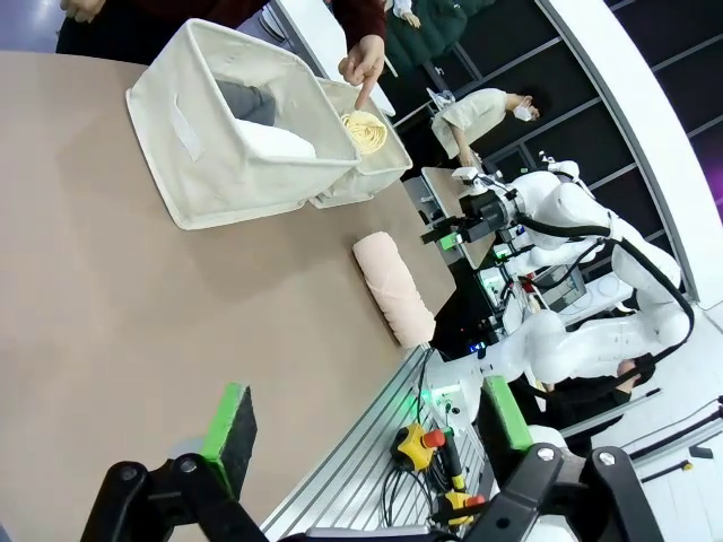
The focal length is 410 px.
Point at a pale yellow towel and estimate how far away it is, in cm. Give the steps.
Pixel: (364, 132)
Edge pixels: (351, 138), (380, 122)
Apparent size = √((380 − 351)² + (138 − 122)²) = 33 px
Real size ≈ 5.5 cm
Distance = focal length × real size ÷ apparent size = 410 × 5.5 ÷ 33 = 68.3 cm
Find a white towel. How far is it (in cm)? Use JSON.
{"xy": [278, 141], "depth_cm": 54.8}
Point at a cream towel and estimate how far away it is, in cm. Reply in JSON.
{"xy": [392, 288], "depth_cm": 71.2}
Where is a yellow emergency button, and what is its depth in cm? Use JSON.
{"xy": [416, 444], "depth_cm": 81.3}
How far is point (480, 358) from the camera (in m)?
1.028
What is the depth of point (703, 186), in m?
3.116
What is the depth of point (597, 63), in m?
3.204
